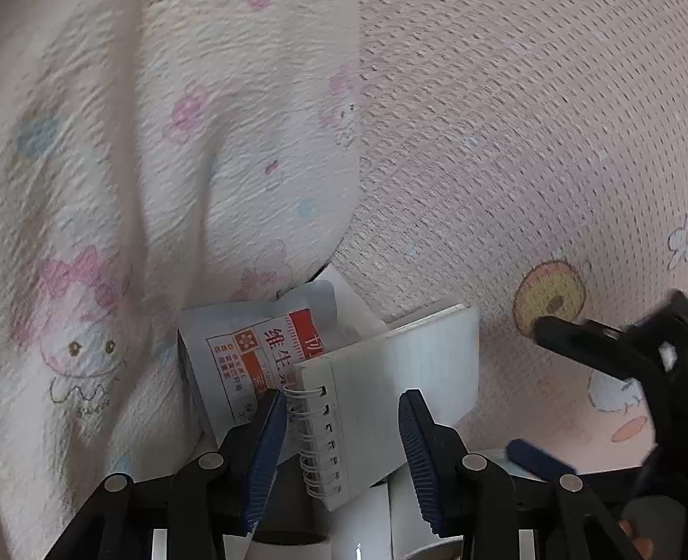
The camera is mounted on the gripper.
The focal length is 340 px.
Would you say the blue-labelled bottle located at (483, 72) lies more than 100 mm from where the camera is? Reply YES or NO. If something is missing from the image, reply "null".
null
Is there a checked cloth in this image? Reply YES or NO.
NO
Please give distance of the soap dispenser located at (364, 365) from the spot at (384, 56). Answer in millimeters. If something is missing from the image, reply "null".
null
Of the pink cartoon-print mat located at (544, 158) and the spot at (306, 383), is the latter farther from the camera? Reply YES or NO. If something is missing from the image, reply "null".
NO
